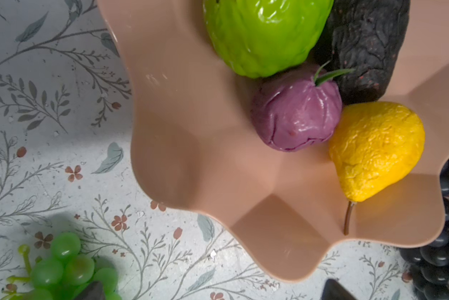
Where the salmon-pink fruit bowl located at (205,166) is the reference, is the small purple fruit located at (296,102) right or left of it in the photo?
right

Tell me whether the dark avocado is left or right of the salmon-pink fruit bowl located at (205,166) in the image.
right

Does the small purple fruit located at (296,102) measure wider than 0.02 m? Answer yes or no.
Yes

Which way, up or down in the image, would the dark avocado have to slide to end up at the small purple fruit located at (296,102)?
down

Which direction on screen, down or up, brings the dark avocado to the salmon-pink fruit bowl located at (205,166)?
down

